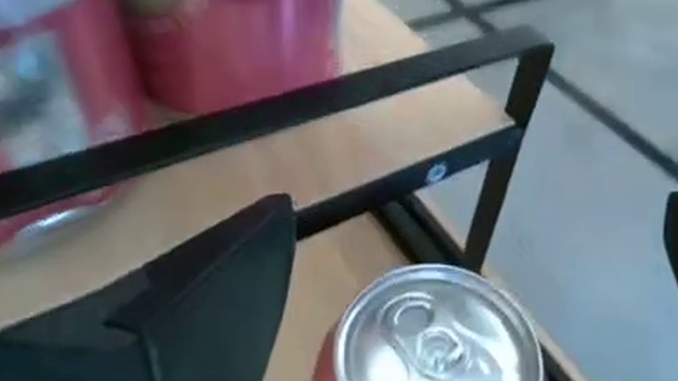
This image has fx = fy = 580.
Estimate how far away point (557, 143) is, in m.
1.732
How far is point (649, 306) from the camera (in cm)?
132.7
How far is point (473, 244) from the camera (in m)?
0.231
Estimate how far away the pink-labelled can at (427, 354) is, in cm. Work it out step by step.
Actual span ≈ 5.5 cm
Opposite edges: (320, 354), (540, 354)
Span in pixels = 540 - 320 = 220 px
Distance from the camera = focal length · actual span / span in pixels = 580 · 5.5 / 220 = 14.5 cm
